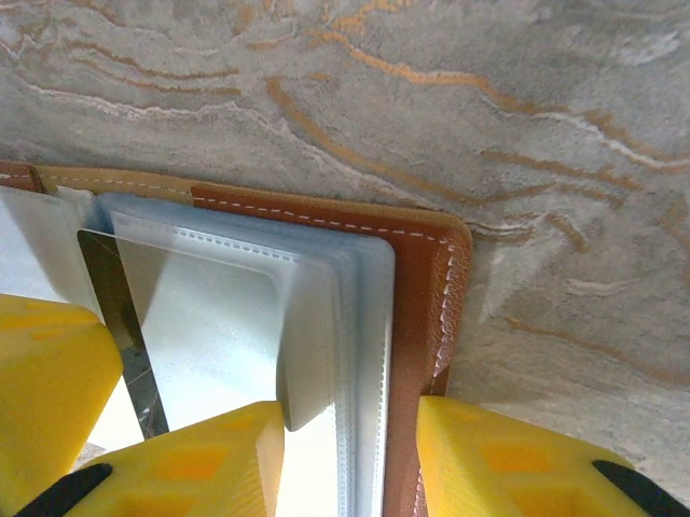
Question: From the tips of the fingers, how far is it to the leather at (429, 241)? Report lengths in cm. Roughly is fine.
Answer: 5 cm in a straight line.

